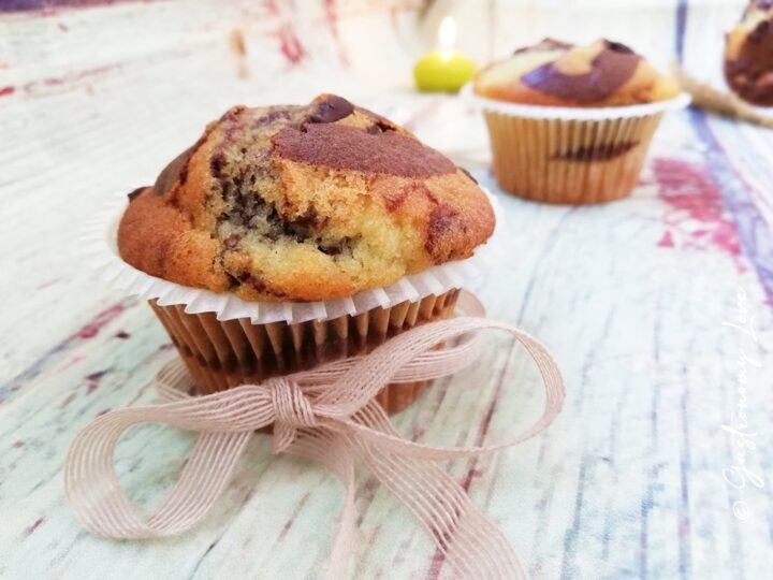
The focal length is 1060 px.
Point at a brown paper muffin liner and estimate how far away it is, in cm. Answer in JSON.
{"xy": [293, 343], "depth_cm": 20.4}
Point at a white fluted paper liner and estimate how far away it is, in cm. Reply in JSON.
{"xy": [273, 310], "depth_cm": 19.5}
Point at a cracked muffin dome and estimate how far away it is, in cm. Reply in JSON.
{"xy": [302, 207], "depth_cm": 19.4}
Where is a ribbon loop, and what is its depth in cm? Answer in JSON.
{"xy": [322, 438], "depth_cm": 20.5}
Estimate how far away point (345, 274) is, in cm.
19.4
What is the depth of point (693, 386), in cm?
22.7
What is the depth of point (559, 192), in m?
0.340
